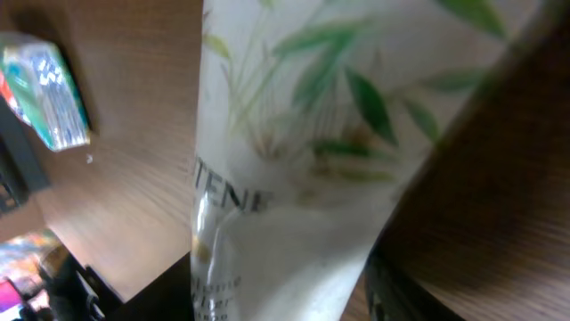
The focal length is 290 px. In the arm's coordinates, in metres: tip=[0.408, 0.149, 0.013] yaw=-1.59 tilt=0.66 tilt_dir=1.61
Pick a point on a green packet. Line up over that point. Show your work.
Green packet: pixel (38, 88)
Spot straight below the gripper: (281, 265)
Error right in the image: about -0.211 m
Error up in the image: about 0.028 m
Image right, in the arm's axes = (cos(yaw), sin(yaw)) = (cos(-1.59), sin(-1.59)) = (-0.019, -1.000)
Image up, in the arm's axes = (-sin(yaw), cos(yaw)) = (1.000, -0.019)
Move = error right * image right + error up * image up = -0.211 * (-0.019, -1.000) + 0.028 * (1.000, -0.019) = (0.032, 0.210) m
Goal = tip + move = (0.408, 0.149) + (0.032, 0.210) = (0.440, 0.359) m
Distance to move = sqrt(0.032^2 + 0.210^2) = 0.212 m
Lined up to begin with (within 0.02 m)? 0.212 >= 0.02, so no
